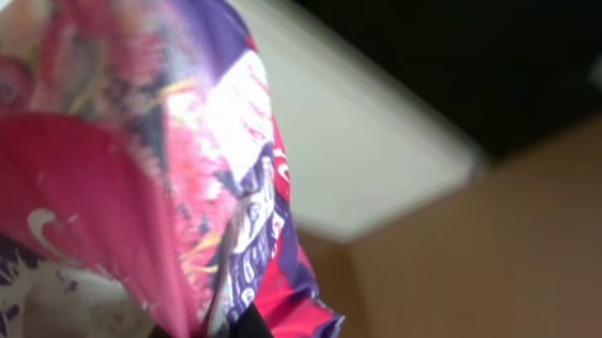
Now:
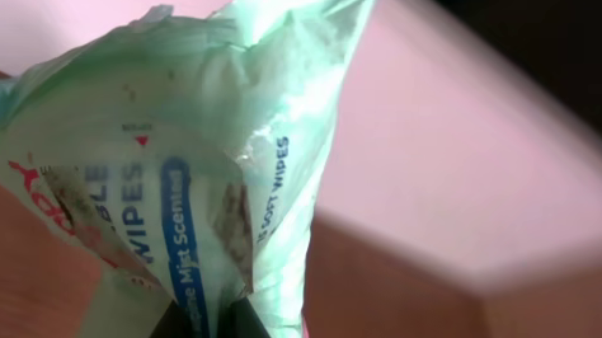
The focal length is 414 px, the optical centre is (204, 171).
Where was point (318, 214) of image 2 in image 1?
hidden
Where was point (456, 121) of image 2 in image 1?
[300, 101]
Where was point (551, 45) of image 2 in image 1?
[372, 32]
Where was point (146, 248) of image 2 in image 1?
moved
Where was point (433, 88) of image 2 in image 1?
[274, 72]
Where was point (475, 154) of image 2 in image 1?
[322, 130]
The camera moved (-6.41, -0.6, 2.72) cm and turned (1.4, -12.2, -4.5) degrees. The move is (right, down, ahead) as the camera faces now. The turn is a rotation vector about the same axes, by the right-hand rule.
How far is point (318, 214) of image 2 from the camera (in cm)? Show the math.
Same point in image 1: hidden, so can't triangulate
Estimated depth ≈ 80.0 cm
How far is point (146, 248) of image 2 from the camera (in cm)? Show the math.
Same point in image 1: it moved, so can't triangulate
Estimated depth ≈ 8.6 cm
